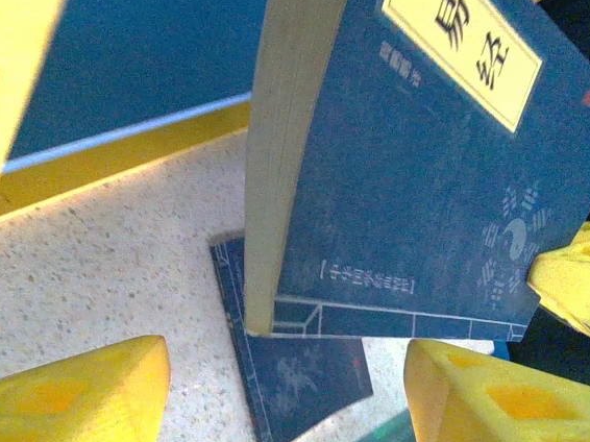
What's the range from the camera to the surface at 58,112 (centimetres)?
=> Around 15.2 centimetres
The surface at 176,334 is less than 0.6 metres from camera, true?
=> Yes
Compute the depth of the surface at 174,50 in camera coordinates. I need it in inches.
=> Around 7.5 inches
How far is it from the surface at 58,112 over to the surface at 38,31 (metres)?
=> Around 0.098 metres
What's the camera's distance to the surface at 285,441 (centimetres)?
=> Around 35.2 centimetres
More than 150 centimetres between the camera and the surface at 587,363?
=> No
